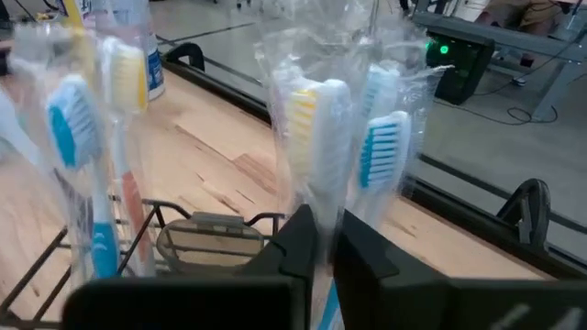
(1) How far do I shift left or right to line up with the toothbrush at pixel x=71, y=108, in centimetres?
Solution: left by 8.1 cm
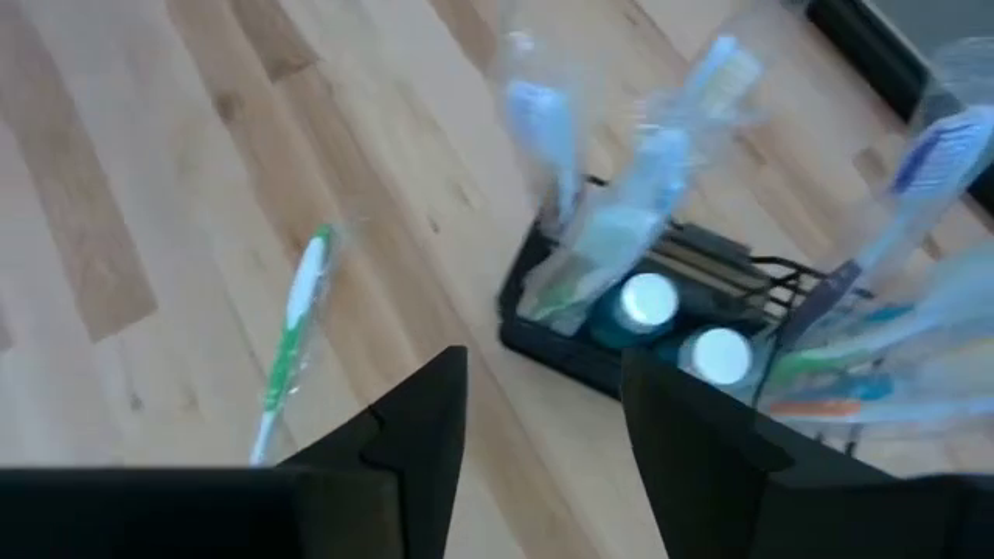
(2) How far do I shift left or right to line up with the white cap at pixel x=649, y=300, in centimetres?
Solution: right by 5.3 cm
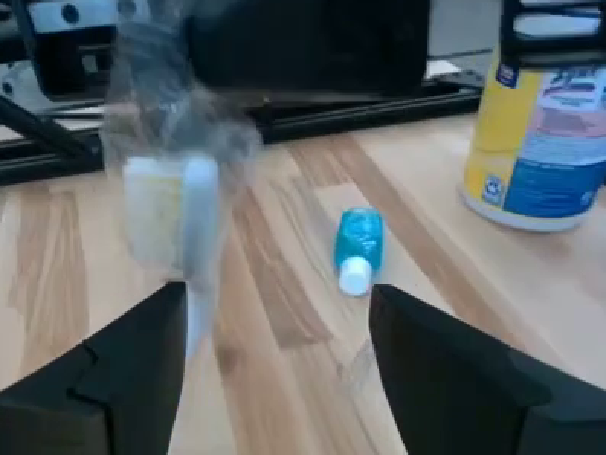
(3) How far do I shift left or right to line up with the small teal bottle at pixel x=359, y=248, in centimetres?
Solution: right by 9.0 cm
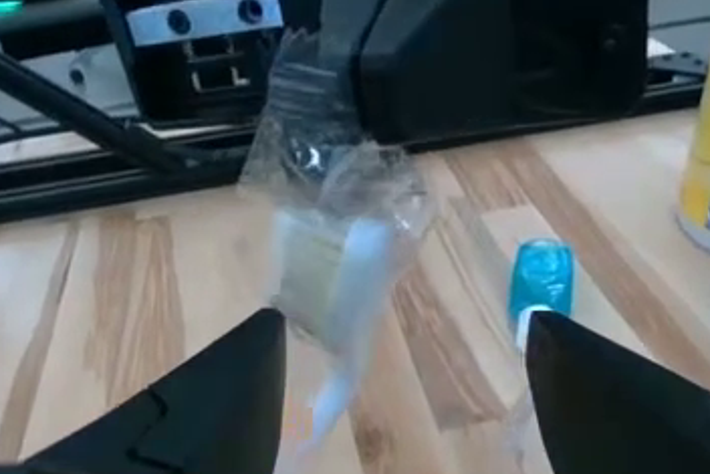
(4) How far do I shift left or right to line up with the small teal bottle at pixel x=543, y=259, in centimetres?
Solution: right by 11.4 cm
